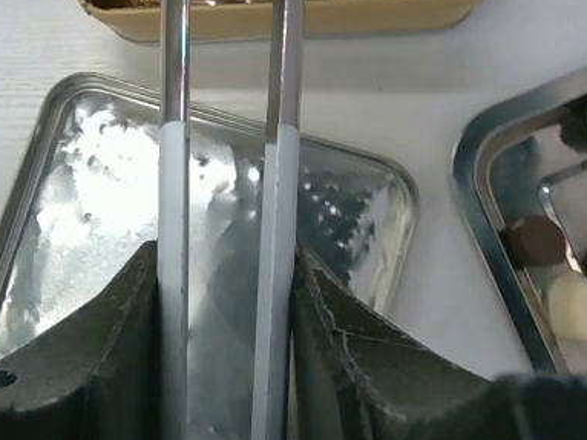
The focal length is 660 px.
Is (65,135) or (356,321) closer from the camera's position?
(356,321)

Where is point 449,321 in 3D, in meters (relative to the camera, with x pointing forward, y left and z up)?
(0.325, -0.073, -0.047)

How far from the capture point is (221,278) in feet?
1.032

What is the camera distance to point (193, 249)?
12.38 inches

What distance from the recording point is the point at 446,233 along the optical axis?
32.8 cm

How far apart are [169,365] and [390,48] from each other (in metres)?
0.255

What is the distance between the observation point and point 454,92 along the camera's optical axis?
33.3 centimetres

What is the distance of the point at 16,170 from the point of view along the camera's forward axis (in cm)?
31.2

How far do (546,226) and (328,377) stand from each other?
264mm

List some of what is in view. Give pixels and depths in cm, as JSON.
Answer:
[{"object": "silver tray", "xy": [492, 137], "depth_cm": 32.4}, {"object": "tin", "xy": [109, 9], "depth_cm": 26.4}]

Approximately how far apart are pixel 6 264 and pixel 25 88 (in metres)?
0.087

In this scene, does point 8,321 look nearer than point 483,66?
Yes

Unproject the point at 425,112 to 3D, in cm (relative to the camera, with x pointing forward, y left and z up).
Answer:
(33.1, -6.4, 5.3)

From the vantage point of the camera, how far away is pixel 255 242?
317 mm

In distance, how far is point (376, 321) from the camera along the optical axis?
0.100 metres

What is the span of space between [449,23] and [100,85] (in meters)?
0.172

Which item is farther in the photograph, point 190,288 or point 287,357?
point 190,288

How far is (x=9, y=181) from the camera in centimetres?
31.1
